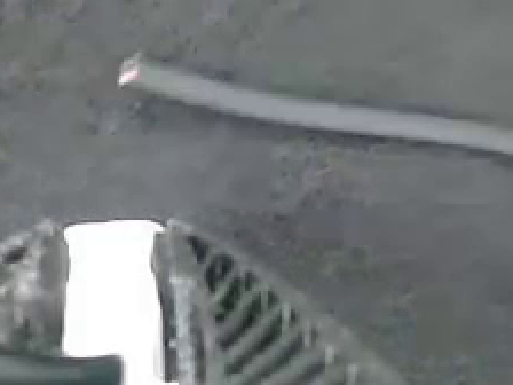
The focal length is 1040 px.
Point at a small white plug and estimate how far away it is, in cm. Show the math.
Location: (117, 301)
Endpoints: (63, 330), (163, 319)
Size in pixels = sqrt((163 - 63)^2 + (330 - 319)^2) = 101 px
Physical size: about 1.1 cm
Depth = focal length * physical size / size in pixels = 1040 * 1.1 / 101 = 11.3 cm
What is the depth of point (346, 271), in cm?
17.3
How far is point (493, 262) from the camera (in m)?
0.177
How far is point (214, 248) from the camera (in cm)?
12.3
